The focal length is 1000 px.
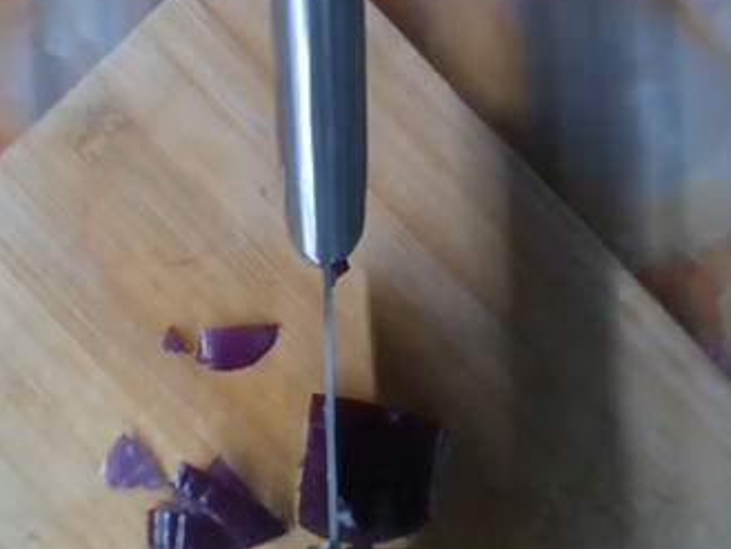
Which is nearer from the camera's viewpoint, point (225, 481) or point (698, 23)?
point (225, 481)

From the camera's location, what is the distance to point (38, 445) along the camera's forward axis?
0.309 metres

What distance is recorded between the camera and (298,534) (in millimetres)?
306

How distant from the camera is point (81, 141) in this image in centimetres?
31.1

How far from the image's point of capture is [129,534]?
0.308m

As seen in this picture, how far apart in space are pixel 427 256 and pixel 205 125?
0.262 feet

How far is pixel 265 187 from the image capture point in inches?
12.21

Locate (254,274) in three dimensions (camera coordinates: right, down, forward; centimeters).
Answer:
(-3.4, 0.0, 31.0)

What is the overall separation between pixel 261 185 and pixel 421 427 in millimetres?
89

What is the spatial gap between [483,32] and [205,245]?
113 mm

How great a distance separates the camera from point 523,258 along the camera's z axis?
1.013ft

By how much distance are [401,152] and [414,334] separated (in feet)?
0.185

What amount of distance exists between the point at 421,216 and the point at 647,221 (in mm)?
76

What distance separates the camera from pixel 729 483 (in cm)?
30.7

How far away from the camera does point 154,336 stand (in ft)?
1.015

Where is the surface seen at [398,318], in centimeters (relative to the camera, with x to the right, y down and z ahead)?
(1.0, 1.4, 30.9)

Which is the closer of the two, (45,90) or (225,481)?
(225,481)

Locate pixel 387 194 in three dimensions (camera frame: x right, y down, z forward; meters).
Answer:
(0.007, -0.025, 0.310)

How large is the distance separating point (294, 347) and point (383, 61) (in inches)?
3.64

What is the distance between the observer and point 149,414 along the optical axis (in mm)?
309

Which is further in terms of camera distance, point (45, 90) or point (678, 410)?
point (45, 90)
